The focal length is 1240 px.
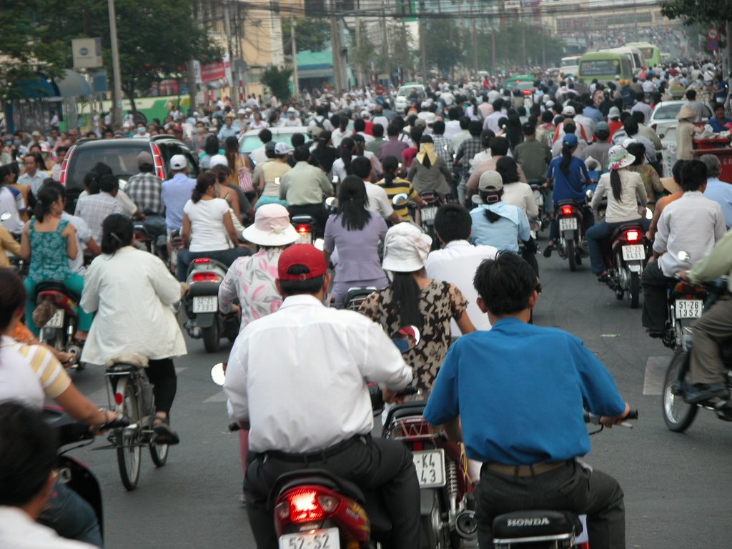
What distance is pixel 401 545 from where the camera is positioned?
478 centimetres

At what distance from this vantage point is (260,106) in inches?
2429

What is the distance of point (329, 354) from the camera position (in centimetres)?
457

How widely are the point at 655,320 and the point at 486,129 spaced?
9.07 m

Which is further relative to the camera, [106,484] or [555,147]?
[555,147]

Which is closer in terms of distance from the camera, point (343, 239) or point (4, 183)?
point (343, 239)

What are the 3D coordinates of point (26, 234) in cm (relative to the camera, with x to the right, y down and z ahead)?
(-295, -35, 1082)

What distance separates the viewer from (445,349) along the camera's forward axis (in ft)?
20.4

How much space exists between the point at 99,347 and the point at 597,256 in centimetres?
709

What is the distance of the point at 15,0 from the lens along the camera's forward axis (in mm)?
32094

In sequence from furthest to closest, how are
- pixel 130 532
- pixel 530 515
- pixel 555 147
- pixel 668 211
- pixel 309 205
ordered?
pixel 555 147 > pixel 309 205 > pixel 668 211 > pixel 130 532 > pixel 530 515

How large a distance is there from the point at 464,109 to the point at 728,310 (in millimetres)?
25055

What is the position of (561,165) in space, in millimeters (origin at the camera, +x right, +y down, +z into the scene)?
(2455, -1369, 15633)

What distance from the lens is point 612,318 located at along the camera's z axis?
42.1 feet

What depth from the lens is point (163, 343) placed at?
7.79 metres

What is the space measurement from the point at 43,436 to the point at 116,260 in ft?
15.7

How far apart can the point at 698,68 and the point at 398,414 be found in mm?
64744

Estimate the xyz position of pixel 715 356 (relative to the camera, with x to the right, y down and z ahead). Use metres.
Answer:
(2.15, 0.50, 7.66)

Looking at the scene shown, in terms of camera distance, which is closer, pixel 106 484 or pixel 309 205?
pixel 106 484

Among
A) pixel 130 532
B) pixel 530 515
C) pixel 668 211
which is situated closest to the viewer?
pixel 530 515

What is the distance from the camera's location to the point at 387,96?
72625 millimetres

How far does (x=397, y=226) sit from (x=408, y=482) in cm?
213

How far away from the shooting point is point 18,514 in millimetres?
2939
